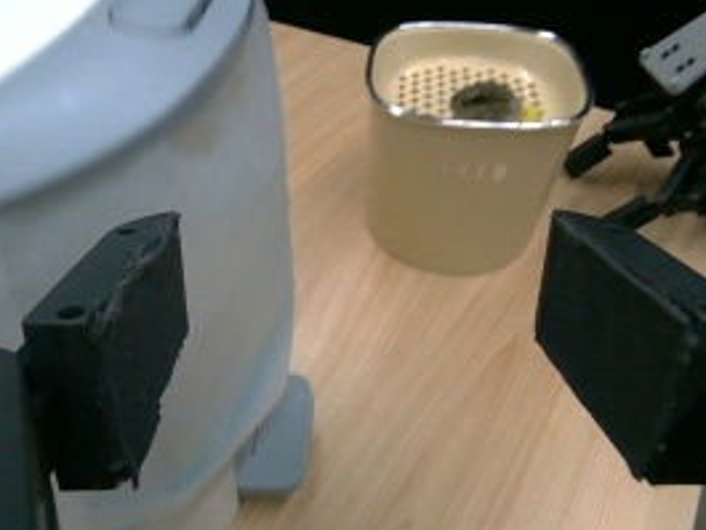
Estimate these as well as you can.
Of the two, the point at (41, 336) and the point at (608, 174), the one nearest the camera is the point at (41, 336).
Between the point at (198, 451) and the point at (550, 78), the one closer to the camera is the point at (198, 451).
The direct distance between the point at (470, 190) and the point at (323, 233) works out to 134mm.
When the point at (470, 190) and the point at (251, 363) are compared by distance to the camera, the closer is the point at (251, 363).
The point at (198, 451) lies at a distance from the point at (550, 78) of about 353mm.
